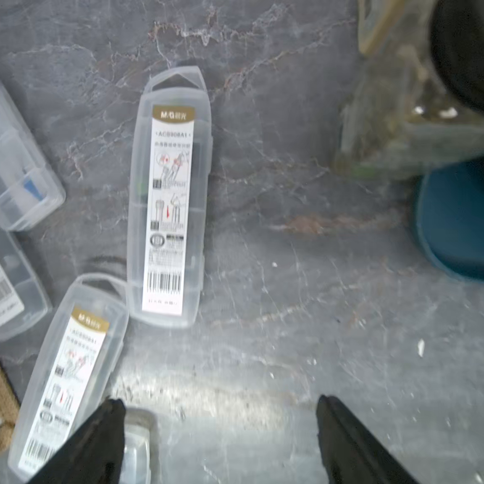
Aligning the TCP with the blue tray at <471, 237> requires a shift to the right.
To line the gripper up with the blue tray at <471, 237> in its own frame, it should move 13.8 cm right and 2.4 cm up.
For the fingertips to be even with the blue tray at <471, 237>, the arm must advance 8.3 cm.
